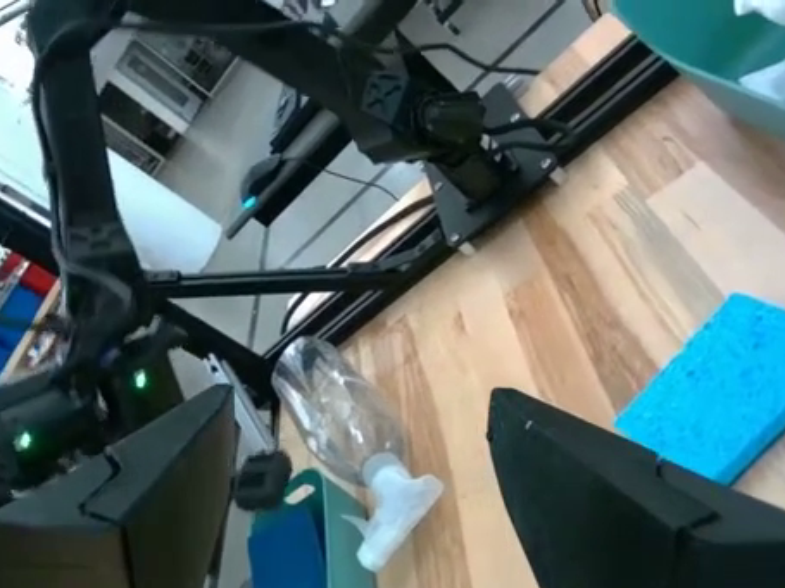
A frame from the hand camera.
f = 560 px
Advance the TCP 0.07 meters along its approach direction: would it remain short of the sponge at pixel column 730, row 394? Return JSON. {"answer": true}
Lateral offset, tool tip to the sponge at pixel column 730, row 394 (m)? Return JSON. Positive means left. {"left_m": -0.210}
